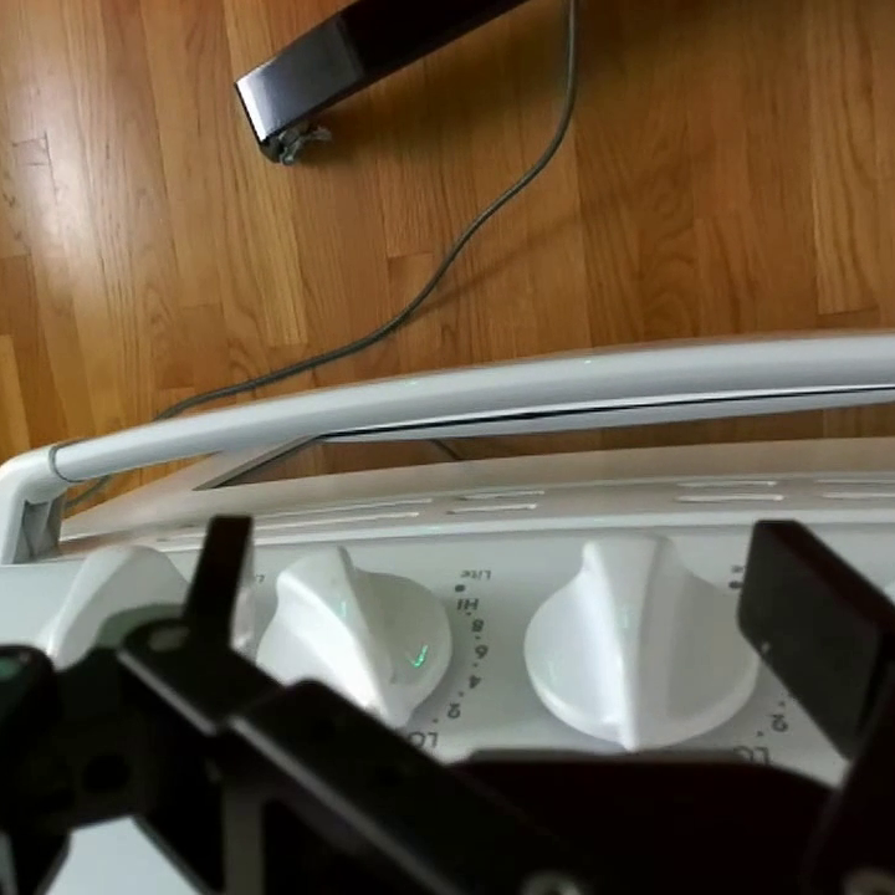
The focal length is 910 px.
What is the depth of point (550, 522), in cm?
29.8
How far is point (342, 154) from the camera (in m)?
1.122
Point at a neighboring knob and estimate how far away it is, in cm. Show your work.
Pixel: (639, 654)
Edges: (560, 590), (731, 715)
Size in pixels = √((731 − 560)² + (715 − 590)²) = 212 px
Actual size ≈ 4.7 cm
Distance from the camera = focal length × actual size / size in pixels = 910 × 4.7 / 212 = 20.2 cm
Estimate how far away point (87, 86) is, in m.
1.245
